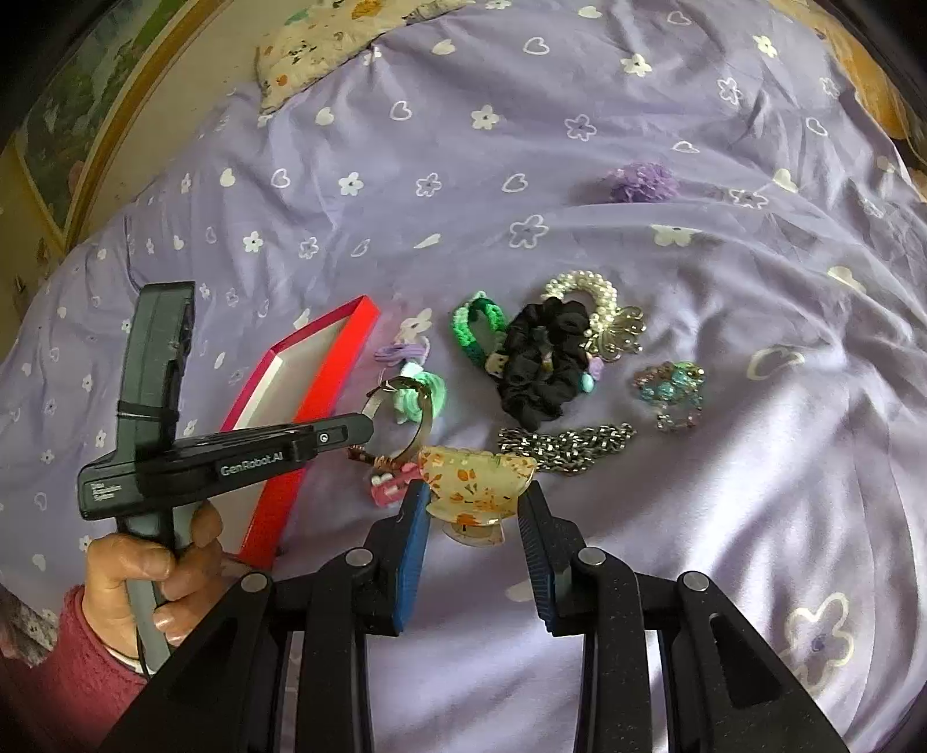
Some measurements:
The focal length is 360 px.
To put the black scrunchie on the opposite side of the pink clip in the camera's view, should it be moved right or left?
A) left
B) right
A
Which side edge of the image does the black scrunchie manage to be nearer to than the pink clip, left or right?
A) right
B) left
A
